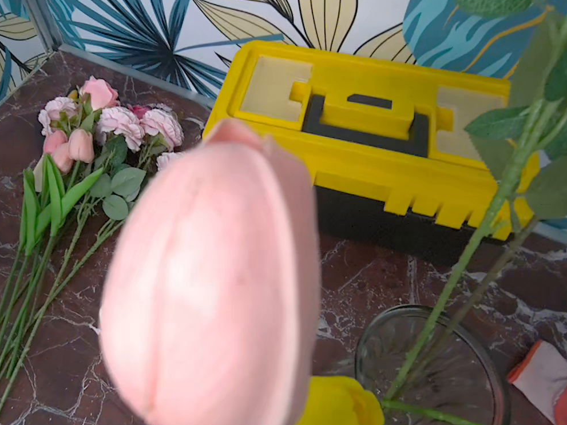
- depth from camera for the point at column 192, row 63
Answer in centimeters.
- Somewhere near 67.8 centimeters.
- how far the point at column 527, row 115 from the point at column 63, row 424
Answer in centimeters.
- Somewhere around 51.5 centimeters.
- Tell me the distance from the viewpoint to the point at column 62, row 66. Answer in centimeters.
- The camera is 70.8 centimeters from the point at column 62, row 66.
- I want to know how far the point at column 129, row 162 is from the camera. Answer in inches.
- It's roughly 23.1 inches from the lens.
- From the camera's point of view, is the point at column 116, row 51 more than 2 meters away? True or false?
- false
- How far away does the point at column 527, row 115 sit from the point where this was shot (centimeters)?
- Estimated at 24.8 centimeters.
